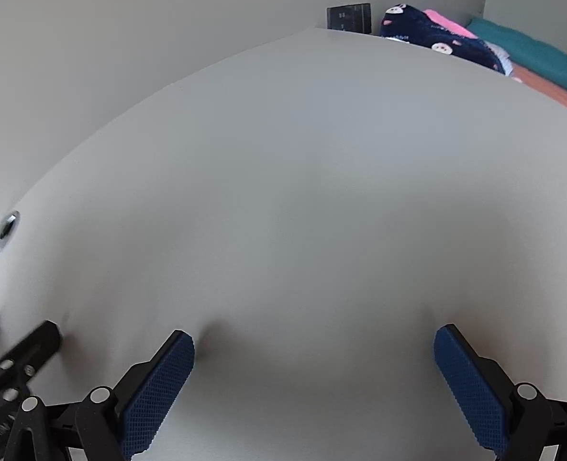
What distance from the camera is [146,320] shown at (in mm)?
132

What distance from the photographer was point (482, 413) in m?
0.059

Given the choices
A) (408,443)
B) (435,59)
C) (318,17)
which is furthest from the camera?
(318,17)

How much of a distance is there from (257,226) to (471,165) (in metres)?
0.154

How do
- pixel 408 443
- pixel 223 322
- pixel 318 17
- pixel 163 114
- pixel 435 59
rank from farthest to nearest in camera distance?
pixel 318 17 > pixel 435 59 > pixel 163 114 > pixel 223 322 > pixel 408 443

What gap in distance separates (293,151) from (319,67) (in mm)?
176

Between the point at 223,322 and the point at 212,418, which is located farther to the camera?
the point at 223,322

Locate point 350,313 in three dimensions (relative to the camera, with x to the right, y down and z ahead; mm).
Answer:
(29, 37, 124)

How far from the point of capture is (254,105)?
257 millimetres

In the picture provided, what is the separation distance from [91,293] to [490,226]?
0.789 feet

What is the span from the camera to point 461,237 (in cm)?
14.1

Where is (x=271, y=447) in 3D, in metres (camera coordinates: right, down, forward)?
(-0.007, 0.083, 0.091)

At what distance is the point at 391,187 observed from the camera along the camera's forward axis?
0.169m

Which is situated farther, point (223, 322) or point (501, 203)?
point (501, 203)

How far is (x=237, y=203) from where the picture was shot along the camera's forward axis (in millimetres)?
176

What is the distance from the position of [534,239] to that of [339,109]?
0.600 feet

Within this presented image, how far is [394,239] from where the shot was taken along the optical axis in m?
0.146

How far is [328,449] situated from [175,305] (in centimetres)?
9.7

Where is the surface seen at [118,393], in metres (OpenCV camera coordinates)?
(-0.050, 0.046, 0.067)

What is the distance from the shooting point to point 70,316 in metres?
0.138

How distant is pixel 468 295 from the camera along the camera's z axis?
4.73 inches

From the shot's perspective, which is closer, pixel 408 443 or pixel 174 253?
pixel 408 443

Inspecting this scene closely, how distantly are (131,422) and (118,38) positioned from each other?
36.9 centimetres
